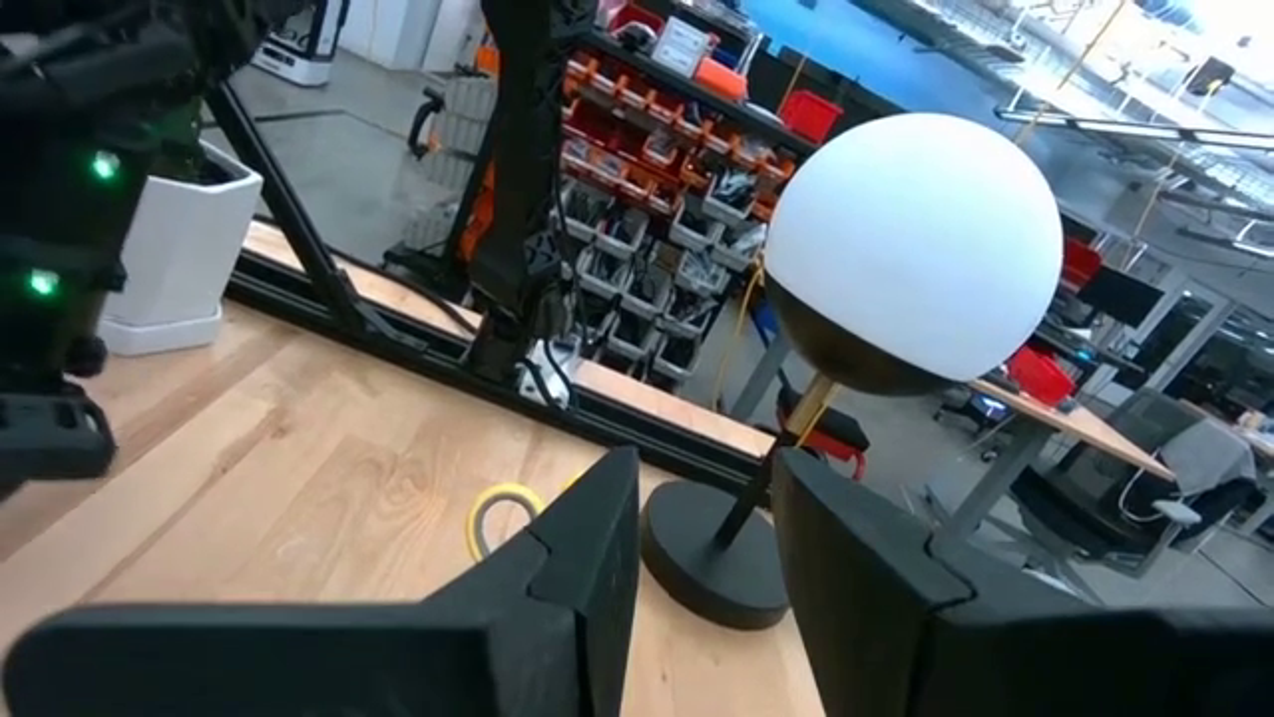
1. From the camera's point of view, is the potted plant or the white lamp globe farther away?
Comparing the white lamp globe with the potted plant, the object at greater depth is the potted plant.
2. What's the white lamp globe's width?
The white lamp globe is roughly 18.5 centimeters across.
